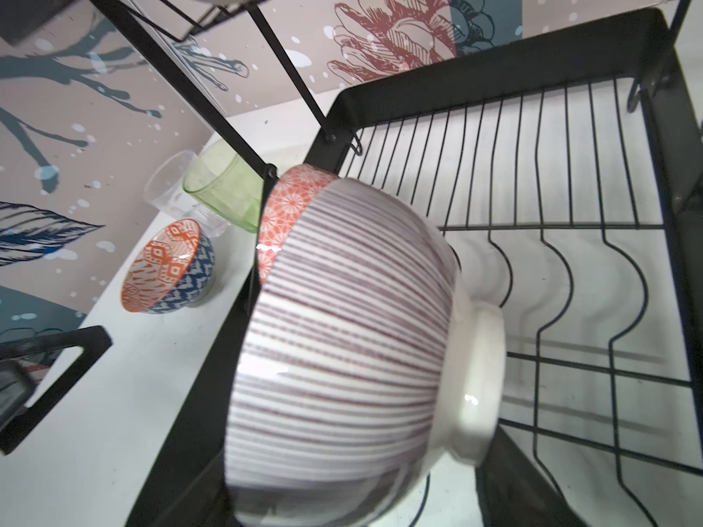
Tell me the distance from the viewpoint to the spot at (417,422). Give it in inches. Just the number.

2.7

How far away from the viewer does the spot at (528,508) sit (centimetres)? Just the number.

5.8

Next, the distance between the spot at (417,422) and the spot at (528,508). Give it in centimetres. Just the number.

2.6

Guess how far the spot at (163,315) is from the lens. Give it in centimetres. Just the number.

41.1

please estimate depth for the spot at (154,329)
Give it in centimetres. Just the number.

40.6

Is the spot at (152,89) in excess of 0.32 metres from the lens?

Yes

